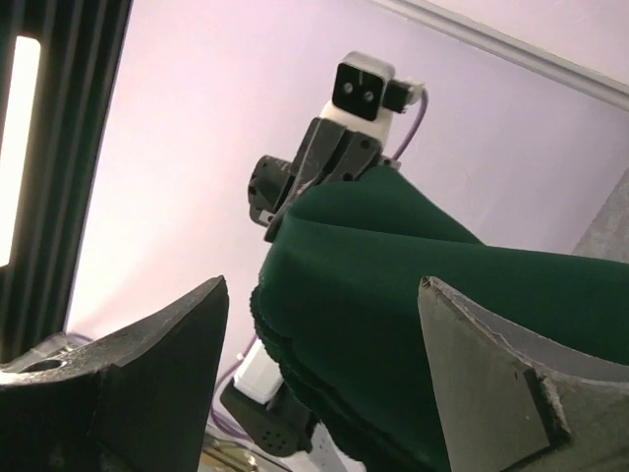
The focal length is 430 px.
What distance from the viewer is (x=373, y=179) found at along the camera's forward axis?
0.304 meters

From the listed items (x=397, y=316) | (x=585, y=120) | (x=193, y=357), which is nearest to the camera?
(x=193, y=357)

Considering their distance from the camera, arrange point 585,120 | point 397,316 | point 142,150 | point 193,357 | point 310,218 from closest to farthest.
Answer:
point 193,357, point 397,316, point 310,218, point 585,120, point 142,150

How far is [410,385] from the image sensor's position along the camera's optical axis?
0.668 feet

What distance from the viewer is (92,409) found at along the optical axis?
6.4 centimetres

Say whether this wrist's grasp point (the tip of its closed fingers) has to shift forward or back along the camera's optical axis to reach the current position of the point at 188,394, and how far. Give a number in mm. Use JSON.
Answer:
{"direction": "back", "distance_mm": 43}

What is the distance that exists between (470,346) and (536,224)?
76.4 centimetres

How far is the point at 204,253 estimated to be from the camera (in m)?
0.954

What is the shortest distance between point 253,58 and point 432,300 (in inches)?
30.87

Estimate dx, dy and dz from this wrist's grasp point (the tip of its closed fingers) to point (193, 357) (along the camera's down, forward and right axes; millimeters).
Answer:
(14, -40, -34)

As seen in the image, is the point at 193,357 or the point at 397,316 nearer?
the point at 193,357

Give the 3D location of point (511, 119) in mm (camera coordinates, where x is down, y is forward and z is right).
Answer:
(-202, 725, 343)

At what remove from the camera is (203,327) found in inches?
4.69

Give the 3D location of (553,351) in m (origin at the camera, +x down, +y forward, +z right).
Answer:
(0.023, 0.081, 0.047)

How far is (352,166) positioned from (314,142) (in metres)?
0.035

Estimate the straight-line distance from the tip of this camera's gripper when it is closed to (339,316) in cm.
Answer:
7.3

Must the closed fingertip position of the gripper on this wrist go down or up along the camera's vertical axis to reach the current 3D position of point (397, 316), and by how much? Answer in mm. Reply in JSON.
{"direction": "down", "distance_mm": 22}

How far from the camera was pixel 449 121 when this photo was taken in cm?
75.1

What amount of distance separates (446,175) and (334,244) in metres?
0.600

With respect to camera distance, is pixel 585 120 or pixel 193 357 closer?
pixel 193 357

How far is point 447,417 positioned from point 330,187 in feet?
0.621

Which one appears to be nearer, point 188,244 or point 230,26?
point 230,26

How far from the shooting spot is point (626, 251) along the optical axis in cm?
53.8

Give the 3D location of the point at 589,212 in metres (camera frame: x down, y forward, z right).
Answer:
(-0.041, 0.733, 0.487)

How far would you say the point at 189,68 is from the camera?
0.847 m

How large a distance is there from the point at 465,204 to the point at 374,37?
0.341m

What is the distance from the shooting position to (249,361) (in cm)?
53.9
